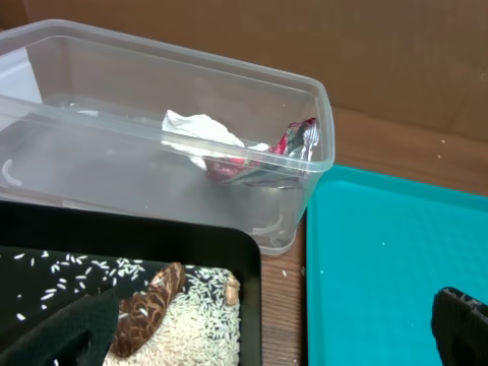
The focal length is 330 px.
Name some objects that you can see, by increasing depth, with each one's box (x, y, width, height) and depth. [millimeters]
1. brown patterned toy snake: [110, 262, 75, 96]; 208 mm
2. white rice: [104, 268, 136, 98]; 233 mm
3. crumpled white tissue: [162, 110, 107, 61]; 384 mm

